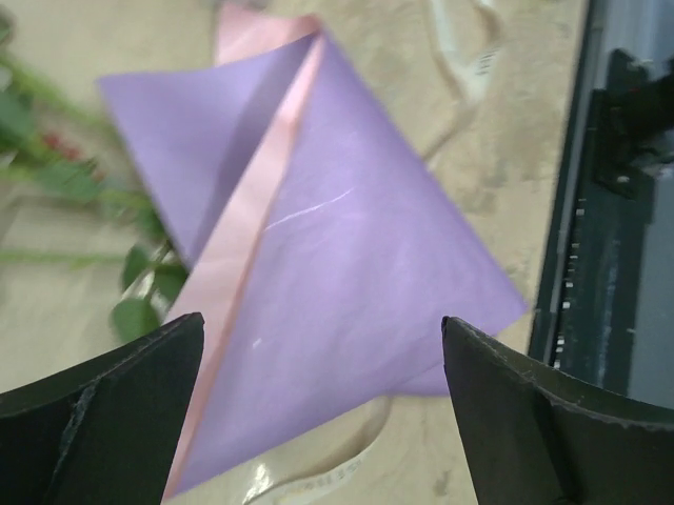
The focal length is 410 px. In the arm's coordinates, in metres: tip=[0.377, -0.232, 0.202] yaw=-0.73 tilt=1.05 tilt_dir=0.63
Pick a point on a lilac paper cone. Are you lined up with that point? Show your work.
Lilac paper cone: pixel (369, 257)
Going straight down, the gripper lands at: (265, 324)
Offset right in the image ≈ 0.070 m
Offset up in the image ≈ 0.046 m
Image right, in the arm's axes = (cos(yaw), sin(yaw)) = (cos(-0.73), sin(-0.73)) = (0.745, -0.667)
Image up, in the arm's axes = (-sin(yaw), cos(yaw)) = (0.667, 0.745)
Move = offset right * image right + offset up * image up = 0.070 * (0.745, -0.667) + 0.046 * (0.667, 0.745) = (0.083, -0.012) m
Target = tip + move = (0.377, -0.232) + (0.083, -0.012) = (0.460, -0.244) m
Distance to move = sqrt(0.083^2 + (-0.012)^2) = 0.084 m
Lined up (within 0.02 m)? 0.084 >= 0.02, so no
